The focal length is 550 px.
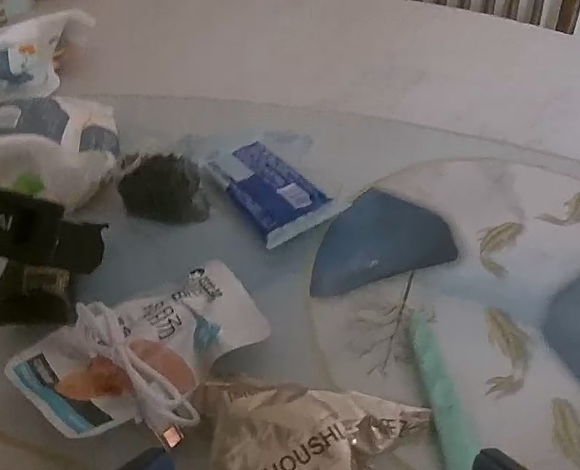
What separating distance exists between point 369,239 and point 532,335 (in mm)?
100

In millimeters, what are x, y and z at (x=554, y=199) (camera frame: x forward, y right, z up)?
(318, 166, 27)

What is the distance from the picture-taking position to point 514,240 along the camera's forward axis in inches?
11.37

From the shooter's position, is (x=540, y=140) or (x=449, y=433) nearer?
(x=449, y=433)

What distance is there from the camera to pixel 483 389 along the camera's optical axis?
21.8cm

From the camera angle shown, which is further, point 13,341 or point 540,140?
point 540,140

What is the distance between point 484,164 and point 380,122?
0.267 feet

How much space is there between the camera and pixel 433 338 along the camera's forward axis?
9.18 inches

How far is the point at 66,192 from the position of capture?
0.30m

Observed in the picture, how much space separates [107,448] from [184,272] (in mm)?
102

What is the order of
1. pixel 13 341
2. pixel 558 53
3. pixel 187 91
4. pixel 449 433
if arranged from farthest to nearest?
pixel 558 53 > pixel 187 91 > pixel 13 341 > pixel 449 433

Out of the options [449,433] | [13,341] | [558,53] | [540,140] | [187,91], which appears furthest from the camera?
[558,53]

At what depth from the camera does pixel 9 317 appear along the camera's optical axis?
0.786ft

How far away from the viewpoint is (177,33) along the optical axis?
1.775 ft

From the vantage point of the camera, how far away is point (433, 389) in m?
0.21

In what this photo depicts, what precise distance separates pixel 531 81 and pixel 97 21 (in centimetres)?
48.8

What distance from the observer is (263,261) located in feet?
0.92

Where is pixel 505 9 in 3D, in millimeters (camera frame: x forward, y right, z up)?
(1101, 470, 530)

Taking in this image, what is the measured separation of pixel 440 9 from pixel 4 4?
0.58 m

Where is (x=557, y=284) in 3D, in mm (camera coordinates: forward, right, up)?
(264, 141, -22)

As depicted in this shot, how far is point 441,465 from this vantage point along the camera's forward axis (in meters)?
0.19

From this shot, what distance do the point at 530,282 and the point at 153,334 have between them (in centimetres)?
18.8

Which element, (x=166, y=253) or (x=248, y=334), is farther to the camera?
(x=166, y=253)
